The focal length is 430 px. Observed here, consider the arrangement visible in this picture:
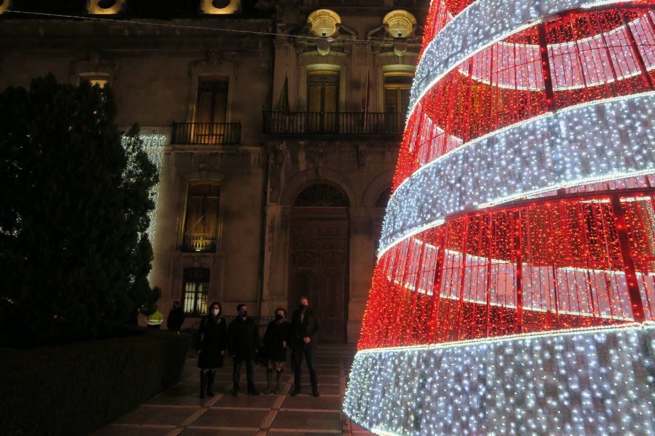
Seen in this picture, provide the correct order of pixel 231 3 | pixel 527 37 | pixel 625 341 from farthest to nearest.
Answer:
pixel 231 3 > pixel 527 37 > pixel 625 341

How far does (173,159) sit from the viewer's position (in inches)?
575

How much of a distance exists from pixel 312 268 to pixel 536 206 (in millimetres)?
11169

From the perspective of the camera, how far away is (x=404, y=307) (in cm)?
366

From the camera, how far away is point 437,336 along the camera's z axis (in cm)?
332

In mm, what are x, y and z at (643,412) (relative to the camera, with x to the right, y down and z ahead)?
(1533, 945, 2084)

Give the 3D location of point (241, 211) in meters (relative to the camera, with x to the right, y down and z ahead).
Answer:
(-2.85, -0.22, 14.14)

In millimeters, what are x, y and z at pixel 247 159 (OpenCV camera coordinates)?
(-2697, -1990, 14516)

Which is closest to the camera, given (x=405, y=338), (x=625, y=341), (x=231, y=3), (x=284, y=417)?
(x=625, y=341)

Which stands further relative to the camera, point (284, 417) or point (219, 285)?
point (219, 285)

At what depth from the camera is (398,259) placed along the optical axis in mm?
3783

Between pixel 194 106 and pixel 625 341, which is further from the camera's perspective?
pixel 194 106

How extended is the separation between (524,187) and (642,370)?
3.77 feet

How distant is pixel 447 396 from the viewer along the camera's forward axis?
2.67m

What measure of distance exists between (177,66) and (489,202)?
15262mm

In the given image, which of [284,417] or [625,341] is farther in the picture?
[284,417]

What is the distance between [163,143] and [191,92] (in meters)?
2.14

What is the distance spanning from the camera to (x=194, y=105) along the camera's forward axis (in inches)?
601

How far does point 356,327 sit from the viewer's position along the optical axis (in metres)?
12.8

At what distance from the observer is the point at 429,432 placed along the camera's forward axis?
2.68m

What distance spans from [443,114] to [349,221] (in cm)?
991

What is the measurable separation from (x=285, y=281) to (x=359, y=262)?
2.41 m

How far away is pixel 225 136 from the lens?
14.8 m
